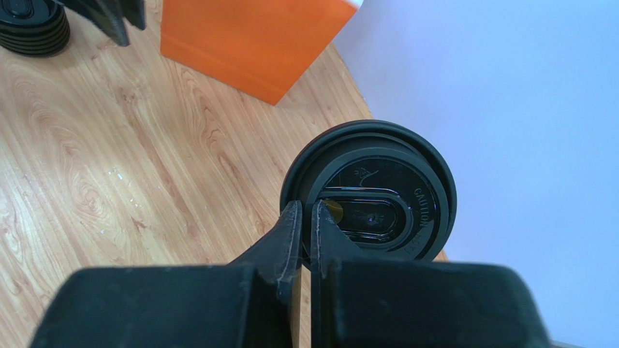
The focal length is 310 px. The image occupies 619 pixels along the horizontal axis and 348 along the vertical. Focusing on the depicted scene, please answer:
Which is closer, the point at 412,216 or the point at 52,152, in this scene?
the point at 412,216

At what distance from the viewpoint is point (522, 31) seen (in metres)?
0.417

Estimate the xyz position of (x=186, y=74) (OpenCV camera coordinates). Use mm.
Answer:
(-201, -166, 523)

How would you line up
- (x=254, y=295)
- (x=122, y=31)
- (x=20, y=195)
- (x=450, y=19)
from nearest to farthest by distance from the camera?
(x=254, y=295) < (x=122, y=31) < (x=20, y=195) < (x=450, y=19)

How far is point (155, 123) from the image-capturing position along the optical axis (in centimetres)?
48.4

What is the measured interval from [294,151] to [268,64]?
0.168 m

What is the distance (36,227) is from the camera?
15.48 inches

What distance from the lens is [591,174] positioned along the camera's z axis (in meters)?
0.424

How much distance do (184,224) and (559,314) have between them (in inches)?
26.11

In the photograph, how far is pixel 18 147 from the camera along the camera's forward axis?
40.2 cm

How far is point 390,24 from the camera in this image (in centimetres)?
56.2

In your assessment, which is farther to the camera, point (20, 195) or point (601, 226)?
point (601, 226)

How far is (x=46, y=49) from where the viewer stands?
0.417 m

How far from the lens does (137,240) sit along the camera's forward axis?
44.0 centimetres

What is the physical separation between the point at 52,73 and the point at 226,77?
0.243 m

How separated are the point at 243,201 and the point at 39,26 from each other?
1.144 ft

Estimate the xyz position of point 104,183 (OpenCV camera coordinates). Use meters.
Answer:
(-0.284, 0.016, 0.437)

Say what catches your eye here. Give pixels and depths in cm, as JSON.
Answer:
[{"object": "black lid", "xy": [378, 190], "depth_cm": 14.4}]
